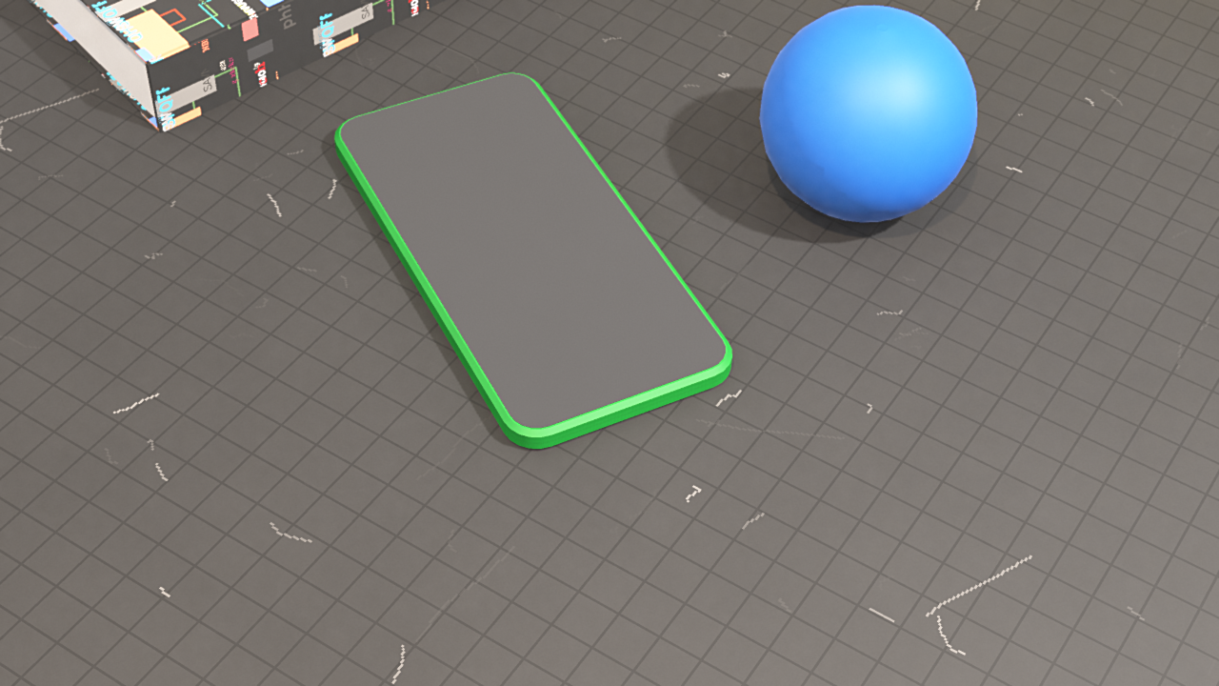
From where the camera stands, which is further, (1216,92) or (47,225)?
(1216,92)

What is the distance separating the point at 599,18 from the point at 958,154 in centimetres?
15.9

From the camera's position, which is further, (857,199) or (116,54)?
(116,54)

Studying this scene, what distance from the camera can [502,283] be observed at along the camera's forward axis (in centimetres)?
56.5

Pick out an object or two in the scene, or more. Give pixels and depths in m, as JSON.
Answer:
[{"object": "phone", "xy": [530, 260], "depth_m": 0.572}]

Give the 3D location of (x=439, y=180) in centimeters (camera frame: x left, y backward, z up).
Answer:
(5.4, -59.5, 5.1)

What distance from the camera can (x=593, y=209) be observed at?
58.8 centimetres

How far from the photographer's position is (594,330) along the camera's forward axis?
1.814 feet

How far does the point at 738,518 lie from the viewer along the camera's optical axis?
1.698ft

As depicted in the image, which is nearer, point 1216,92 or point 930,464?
point 930,464

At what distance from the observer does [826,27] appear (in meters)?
0.567

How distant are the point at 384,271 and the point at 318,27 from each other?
10.8cm

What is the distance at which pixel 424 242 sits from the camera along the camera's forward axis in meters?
0.576

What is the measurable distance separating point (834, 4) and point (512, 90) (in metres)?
0.130

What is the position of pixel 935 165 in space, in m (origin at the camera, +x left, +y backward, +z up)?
(-0.097, -0.562, 0.053)

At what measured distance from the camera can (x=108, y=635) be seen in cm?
48.5

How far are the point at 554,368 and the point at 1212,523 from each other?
7.44 inches

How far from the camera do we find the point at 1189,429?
54.5 cm
